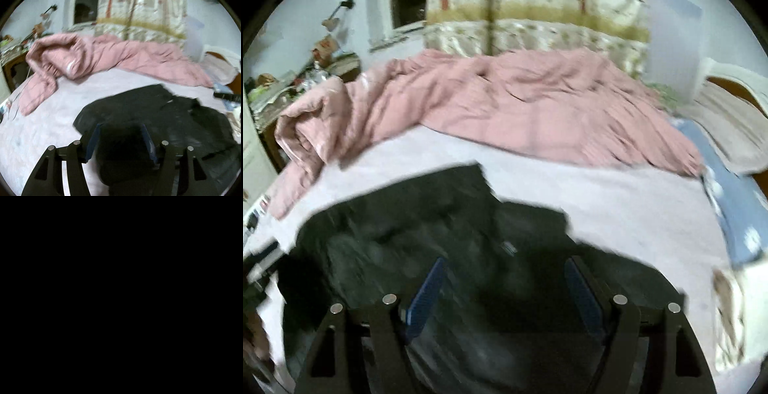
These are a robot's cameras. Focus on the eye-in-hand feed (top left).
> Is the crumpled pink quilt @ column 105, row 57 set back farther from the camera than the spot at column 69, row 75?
yes
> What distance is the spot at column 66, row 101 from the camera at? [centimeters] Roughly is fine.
30 centimeters
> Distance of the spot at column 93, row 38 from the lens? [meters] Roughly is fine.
0.62 meters
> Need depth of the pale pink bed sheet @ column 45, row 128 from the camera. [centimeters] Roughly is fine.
20 centimeters
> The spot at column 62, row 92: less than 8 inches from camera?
no
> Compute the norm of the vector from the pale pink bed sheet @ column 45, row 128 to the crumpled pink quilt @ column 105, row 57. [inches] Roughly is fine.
17 inches
